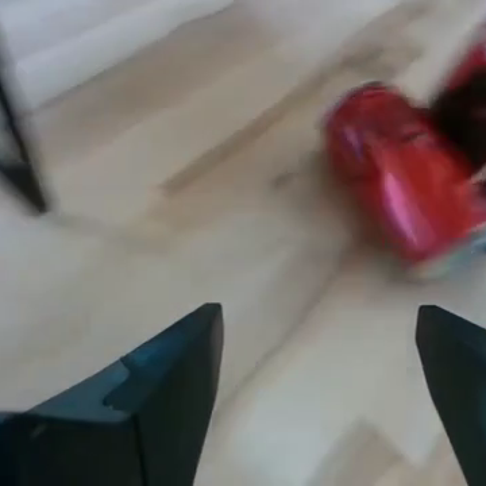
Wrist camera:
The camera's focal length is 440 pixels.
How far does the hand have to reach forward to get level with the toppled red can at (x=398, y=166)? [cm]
16.4
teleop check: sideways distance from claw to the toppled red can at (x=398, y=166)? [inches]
right by 2.3
